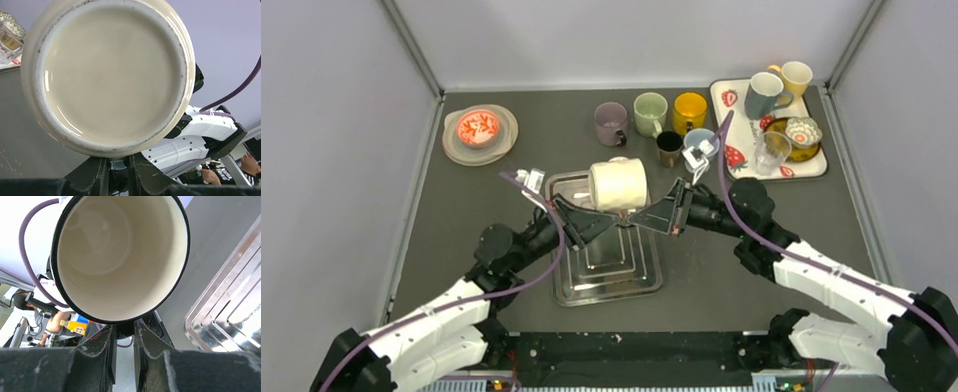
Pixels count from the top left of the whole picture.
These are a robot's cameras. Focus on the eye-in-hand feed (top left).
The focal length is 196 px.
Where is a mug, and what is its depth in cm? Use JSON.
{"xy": [109, 75], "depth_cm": 11.1}
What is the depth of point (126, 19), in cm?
10.1
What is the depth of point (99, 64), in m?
0.110
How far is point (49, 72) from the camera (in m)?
0.105
